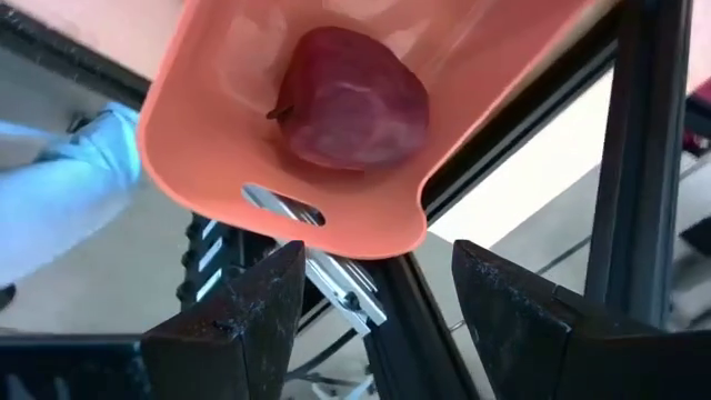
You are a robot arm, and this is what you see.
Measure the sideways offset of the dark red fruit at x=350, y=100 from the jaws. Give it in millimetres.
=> I'd say 12 millimetres to the left.
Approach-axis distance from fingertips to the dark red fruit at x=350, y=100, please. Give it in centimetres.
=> Approx. 7.0 centimetres.
